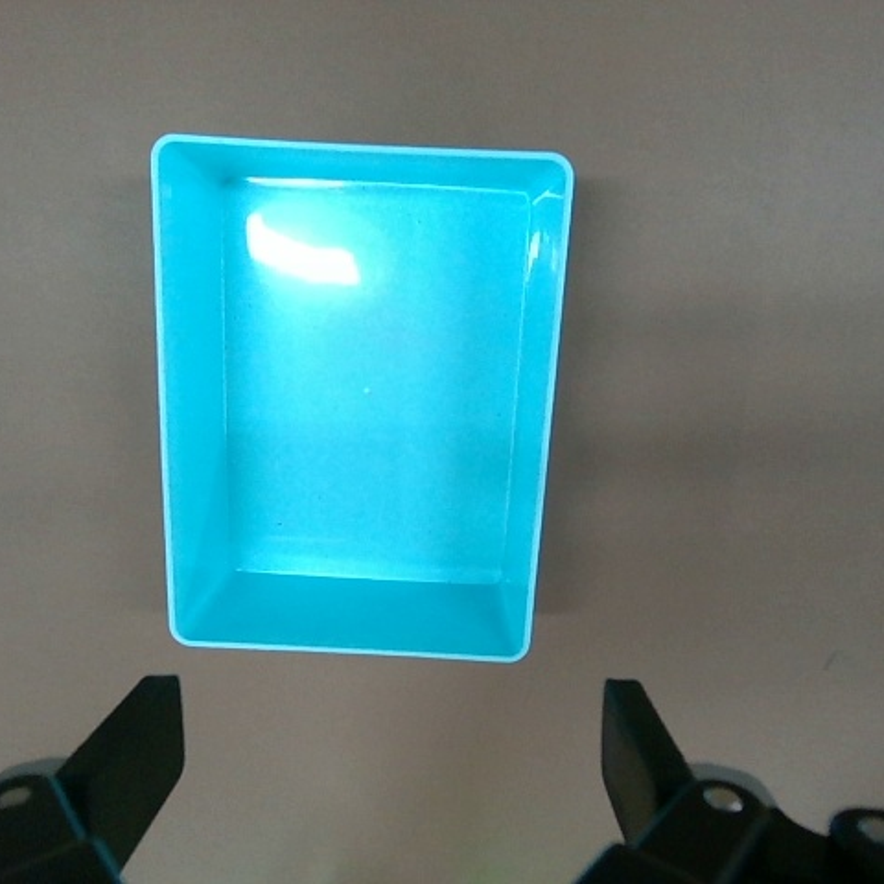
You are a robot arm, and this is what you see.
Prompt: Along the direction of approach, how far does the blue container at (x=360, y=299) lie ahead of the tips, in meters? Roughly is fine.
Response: 0.37m

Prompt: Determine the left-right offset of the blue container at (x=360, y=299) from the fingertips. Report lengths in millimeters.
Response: 46mm to the left

